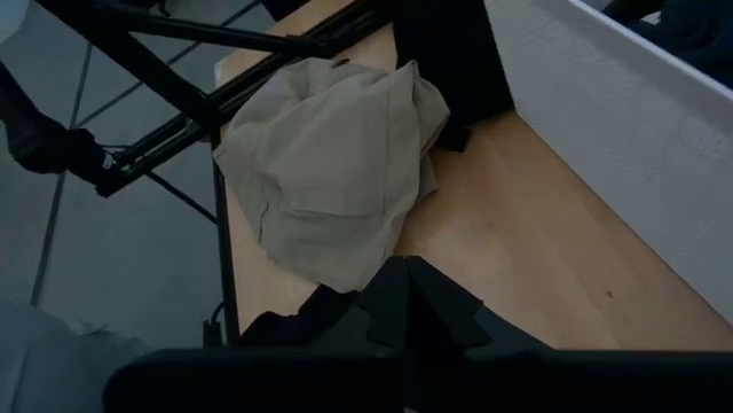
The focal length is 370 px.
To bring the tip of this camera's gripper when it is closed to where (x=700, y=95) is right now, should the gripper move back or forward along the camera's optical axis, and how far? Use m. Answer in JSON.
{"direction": "forward", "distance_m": 0.051}

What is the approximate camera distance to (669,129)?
0.193m

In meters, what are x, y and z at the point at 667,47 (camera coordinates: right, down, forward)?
(0.176, -0.096, 0.218)

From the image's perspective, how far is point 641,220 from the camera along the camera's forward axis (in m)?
0.301

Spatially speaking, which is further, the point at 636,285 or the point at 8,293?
the point at 8,293

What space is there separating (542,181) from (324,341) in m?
0.380

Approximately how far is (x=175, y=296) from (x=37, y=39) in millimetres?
4035

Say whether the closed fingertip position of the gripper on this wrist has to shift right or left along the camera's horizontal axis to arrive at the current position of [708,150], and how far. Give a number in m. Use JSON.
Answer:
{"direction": "right", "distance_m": 0.153}

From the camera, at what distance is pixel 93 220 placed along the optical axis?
216.2 cm

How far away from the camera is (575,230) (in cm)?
35.6

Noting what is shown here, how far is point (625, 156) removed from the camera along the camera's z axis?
0.256 meters

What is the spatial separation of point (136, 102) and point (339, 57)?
244.8cm

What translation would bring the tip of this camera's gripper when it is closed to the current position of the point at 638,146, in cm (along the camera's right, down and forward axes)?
(15.9, -5.8, 12.3)

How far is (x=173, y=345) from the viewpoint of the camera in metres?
1.545

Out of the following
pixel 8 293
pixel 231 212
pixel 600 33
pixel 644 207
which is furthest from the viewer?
pixel 8 293

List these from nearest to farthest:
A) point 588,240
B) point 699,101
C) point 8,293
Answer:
point 699,101 → point 588,240 → point 8,293

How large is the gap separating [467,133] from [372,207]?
15.2cm

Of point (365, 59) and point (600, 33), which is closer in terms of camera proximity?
point (600, 33)

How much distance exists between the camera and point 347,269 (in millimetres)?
407

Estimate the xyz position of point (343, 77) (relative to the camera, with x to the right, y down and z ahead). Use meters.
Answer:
(-0.034, -0.170, 0.480)

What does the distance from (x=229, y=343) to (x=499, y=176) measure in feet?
1.257

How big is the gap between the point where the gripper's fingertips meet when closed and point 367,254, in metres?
0.291

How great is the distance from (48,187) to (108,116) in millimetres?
638

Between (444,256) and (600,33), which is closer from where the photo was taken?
(600,33)

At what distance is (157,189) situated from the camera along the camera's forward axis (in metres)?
2.032

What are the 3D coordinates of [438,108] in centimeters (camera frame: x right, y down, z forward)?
(7.2, -10.6, 39.0)

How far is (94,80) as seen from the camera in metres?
2.891
